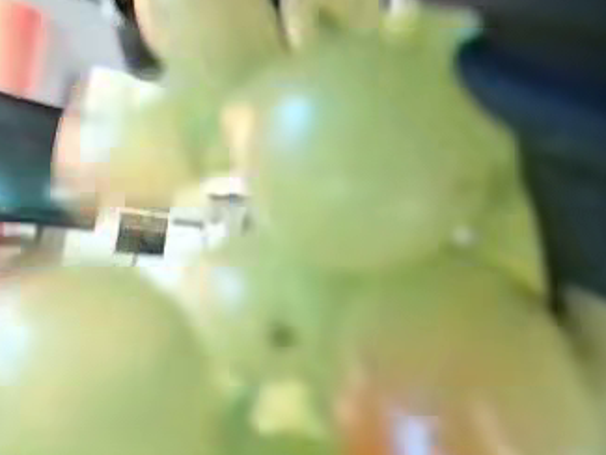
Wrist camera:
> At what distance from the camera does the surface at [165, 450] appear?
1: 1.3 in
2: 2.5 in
2
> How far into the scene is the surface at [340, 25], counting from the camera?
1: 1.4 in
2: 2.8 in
2
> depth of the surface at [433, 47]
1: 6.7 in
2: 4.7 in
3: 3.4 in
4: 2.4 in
4
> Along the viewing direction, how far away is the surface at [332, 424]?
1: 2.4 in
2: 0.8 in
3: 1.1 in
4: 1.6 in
1
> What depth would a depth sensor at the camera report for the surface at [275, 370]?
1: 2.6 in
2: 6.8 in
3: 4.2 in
1
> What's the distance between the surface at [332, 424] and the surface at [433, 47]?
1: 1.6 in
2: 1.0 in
1
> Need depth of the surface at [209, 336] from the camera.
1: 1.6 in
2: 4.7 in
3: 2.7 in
3
